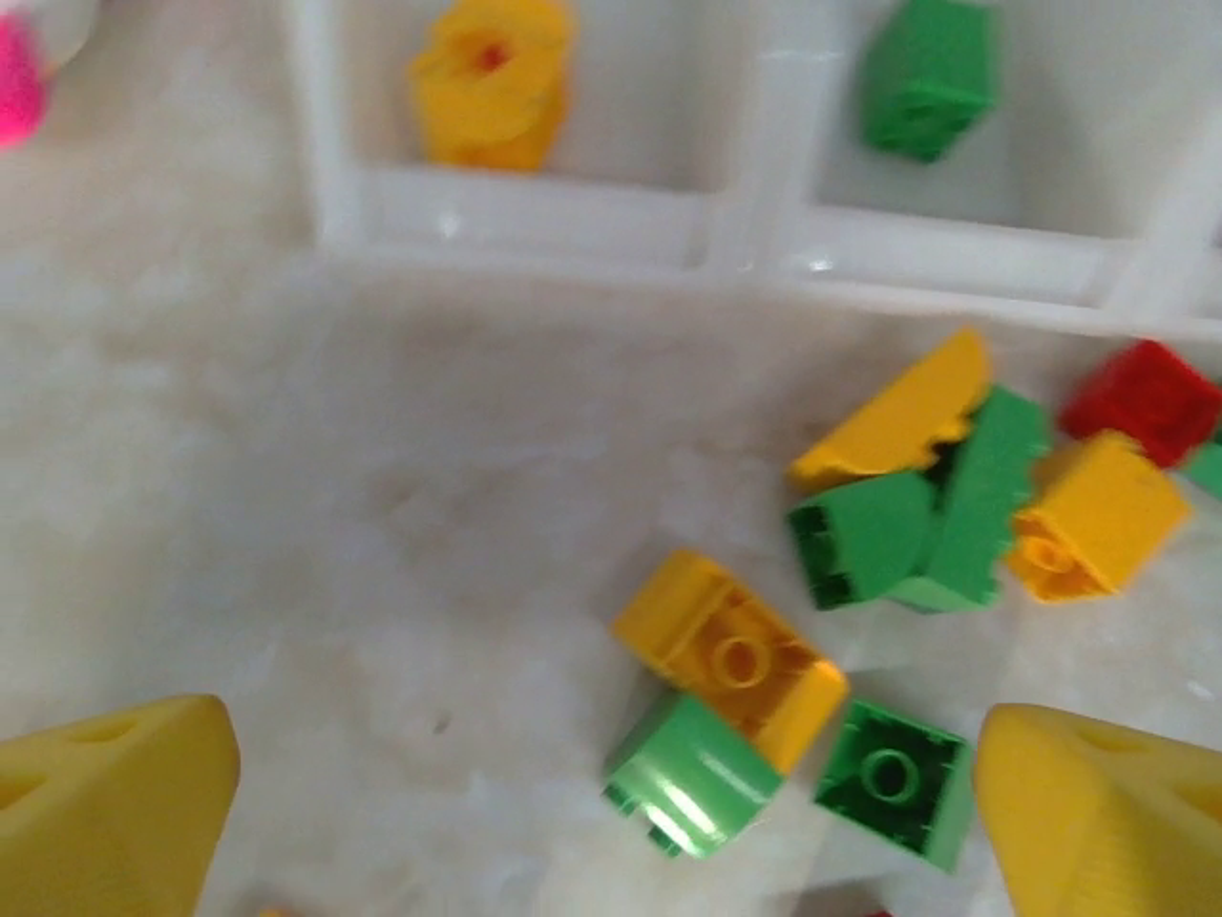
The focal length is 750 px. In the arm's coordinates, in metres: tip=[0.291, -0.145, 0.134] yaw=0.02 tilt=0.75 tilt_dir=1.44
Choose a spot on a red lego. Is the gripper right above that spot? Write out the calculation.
Red lego: pixel (1148, 396)
Where the gripper would land: (539, 710)
Gap right in the picture ≈ 0.183 m
Gap up in the picture ≈ 0.094 m
Picture right, in the arm's axes = (cos(yaw), sin(yaw)) = (cos(0.02), sin(0.02)) = (1.000, 0.020)
Picture up, in the arm's axes = (-sin(yaw), cos(yaw)) = (-0.020, 1.000)
Move = gap right × picture right + gap up × picture up = 0.183 × (1.000, 0.020) + 0.094 × (-0.020, 1.000) = (0.181, 0.098) m
New position = tip + move = (0.291, -0.145) + (0.181, 0.098) = (0.472, -0.047) m
Distance to move = √(0.181² + 0.098²) = 0.206 m
Lined up (within 0.02 m)? 0.206 ≥ 0.02, so no
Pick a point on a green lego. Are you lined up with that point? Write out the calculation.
Green lego: pixel (898, 778)
Where the gripper would land: (539, 710)
Gap right in the picture ≈ 0.094 m
Gap up in the picture ≈ -0.017 m
Picture right, in the arm's axes = (cos(yaw), sin(yaw)) = (cos(0.02), sin(0.02)) = (1.000, 0.020)
Picture up, in the arm's axes = (-sin(yaw), cos(yaw)) = (-0.020, 1.000)
Move = gap right × picture right + gap up × picture up = 0.094 × (1.000, 0.020) + (-0.017) × (-0.020, 1.000) = (0.094, -0.015) m
New position = tip + move = (0.291, -0.145) + (0.094, -0.015) = (0.385, -0.160) m
Distance to move = √(0.094² + (-0.015)²) = 0.095 m
Lined up (within 0.02 m)? 0.095 ≥ 0.02, so no
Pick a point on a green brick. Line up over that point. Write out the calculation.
Green brick: pixel (930, 81)
Where the gripper would land: (539, 710)
Gap right in the picture ≈ 0.114 m
Gap up in the picture ≈ 0.191 m
Picture right, in the arm's axes = (cos(yaw), sin(yaw)) = (cos(0.02), sin(0.02)) = (1.000, 0.020)
Picture up, in the arm's axes = (-sin(yaw), cos(yaw)) = (-0.020, 1.000)
Move = gap right × picture right + gap up × picture up = 0.114 × (1.000, 0.020) + 0.191 × (-0.020, 1.000) = (0.110, 0.193) m
New position = tip + move = (0.291, -0.145) + (0.110, 0.193) = (0.401, 0.048) m
Distance to move = √(0.110² + 0.193²) = 0.222 m
Lined up before moving (within 0.02 m)? 0.222 ≥ 0.02, so no
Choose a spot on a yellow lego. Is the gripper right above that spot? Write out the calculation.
Yellow lego: pixel (694, 625)
Where the gripper would land: (539, 710)
Gap right in the picture ≈ 0.037 m
Gap up in the picture ≈ 0.022 m
Picture right, in the arm's axes = (cos(yaw), sin(yaw)) = (cos(0.02), sin(0.02)) = (1.000, 0.020)
Picture up, in the arm's axes = (-sin(yaw), cos(yaw)) = (-0.020, 1.000)
Move = gap right × picture right + gap up × picture up = 0.037 × (1.000, 0.020) + 0.022 × (-0.020, 1.000) = (0.037, 0.023) m
New position = tip + move = (0.291, -0.145) + (0.037, 0.023) = (0.328, -0.122) m
Distance to move = √(0.037² + 0.023²) = 0.044 m
Lined up (within 0.02 m)? 0.044 ≥ 0.02, so no
